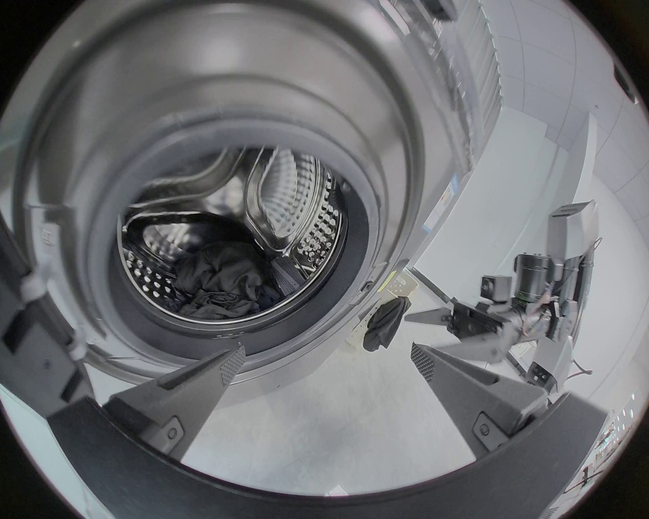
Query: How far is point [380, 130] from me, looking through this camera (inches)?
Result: 4.8
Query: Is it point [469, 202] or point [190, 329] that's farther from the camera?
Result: point [469, 202]
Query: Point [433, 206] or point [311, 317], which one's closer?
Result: point [433, 206]
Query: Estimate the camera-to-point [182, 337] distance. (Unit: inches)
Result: 7.7
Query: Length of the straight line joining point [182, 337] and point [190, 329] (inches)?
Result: 0.8
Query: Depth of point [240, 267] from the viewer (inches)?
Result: 12.4
